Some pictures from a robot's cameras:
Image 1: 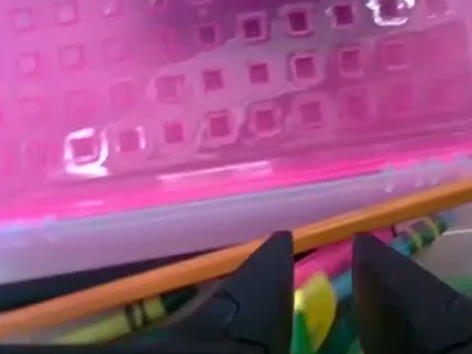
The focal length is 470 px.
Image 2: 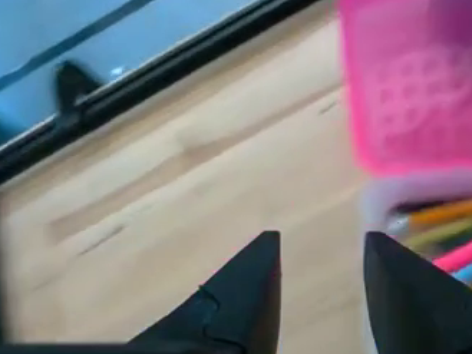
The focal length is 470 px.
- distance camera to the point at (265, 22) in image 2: 42.4 cm
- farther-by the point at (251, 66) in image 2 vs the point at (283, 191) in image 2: 6.1 cm
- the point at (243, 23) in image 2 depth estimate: 42.3 cm
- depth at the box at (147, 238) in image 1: 15.4 cm
